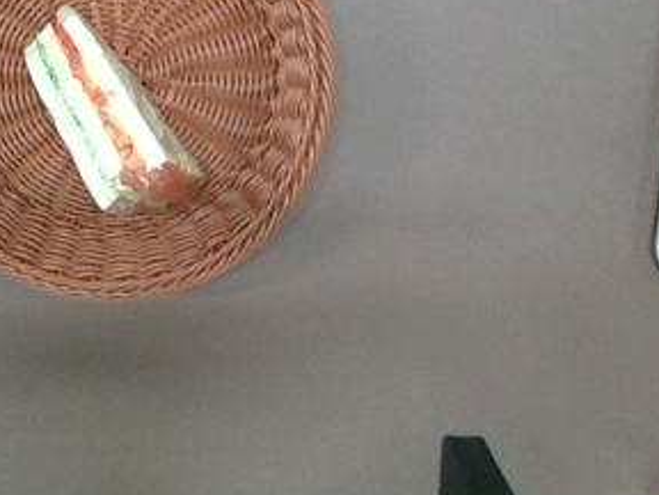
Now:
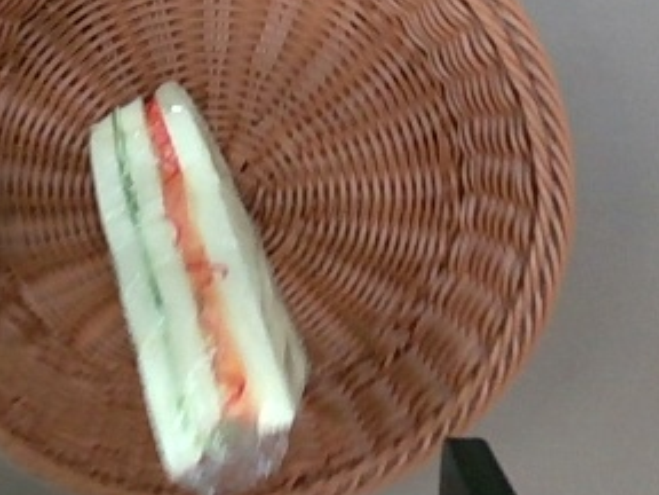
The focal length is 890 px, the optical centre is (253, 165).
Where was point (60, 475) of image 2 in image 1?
[58, 282]
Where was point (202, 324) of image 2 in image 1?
[104, 125]
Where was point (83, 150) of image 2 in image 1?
[23, 69]
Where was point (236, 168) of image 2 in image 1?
[121, 52]
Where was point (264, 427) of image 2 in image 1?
[150, 168]
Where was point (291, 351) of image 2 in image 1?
[168, 136]
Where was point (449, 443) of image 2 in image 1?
on the gripper
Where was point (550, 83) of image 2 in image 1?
out of view
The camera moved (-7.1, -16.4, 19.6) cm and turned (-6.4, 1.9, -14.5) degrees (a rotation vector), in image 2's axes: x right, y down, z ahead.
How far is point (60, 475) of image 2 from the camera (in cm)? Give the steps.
Same point in image 1: (58, 282)
Lens distortion: small
Corrected for the turn = (58, 282) rotated by (6.4, -1.9, 14.5) degrees = (18, 127)
Parallax in y = 127 − 475 = -348 px
Pixels from centre = 127 − 165 = -38 px
Depth = (focal length × move down − pixels from centre × move ahead) ÷ parallax = (890 × (-16.4) − (-38) × 19.6) ÷ (-348) = (-14596 − (-744.8)) ÷ (-348) = -13851.2 ÷ (-348) = 39.8 cm
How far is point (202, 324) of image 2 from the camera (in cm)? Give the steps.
Same point in image 1: (104, 125)
Lens distortion: small
Corrected for the turn = (104, 125) rotated by (6.4, -1.9, 14.5) degrees = (99, -16)
Parallax in y = -16 − 324 = -340 px
Pixels from centre = -16 − 165 = -181 px
Depth = (focal length × move down − pixels from centre × move ahead) ÷ parallax = (890 × (-16.4) − (-181) × 19.6) ÷ (-340) = (-14596 − (-3547.6)) ÷ (-340) = -11048.4 ÷ (-340) = 32.5 cm
